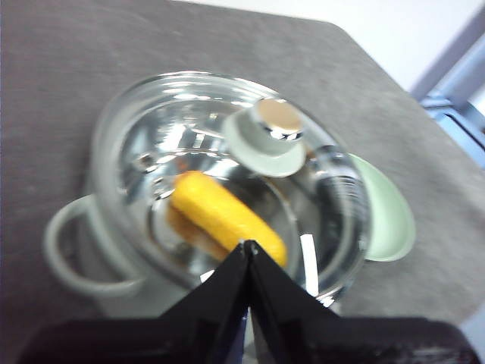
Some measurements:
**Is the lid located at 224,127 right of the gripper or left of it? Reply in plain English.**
With respect to the fingers, the lid located at 224,127 is located on the left.

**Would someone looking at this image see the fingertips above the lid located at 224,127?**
No.

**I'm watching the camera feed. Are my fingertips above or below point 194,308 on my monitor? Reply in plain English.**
The fingertips appear above point 194,308 in the 2D image.

